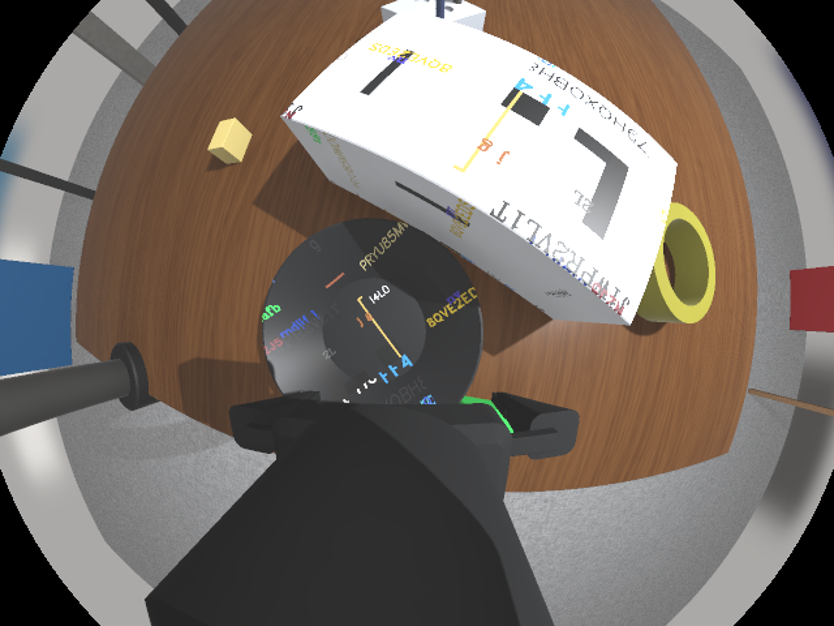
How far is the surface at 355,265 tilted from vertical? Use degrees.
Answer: 48
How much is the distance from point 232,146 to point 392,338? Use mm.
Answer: 240
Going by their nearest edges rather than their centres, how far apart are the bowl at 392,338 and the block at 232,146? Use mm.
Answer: 147
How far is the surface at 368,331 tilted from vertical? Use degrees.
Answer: 90
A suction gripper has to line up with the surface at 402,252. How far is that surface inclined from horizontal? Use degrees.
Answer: 42
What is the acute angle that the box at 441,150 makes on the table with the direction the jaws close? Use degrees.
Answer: 33
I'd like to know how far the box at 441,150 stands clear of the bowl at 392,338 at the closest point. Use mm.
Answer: 8
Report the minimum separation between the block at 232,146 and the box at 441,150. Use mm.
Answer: 113
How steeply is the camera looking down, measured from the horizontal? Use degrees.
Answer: 88
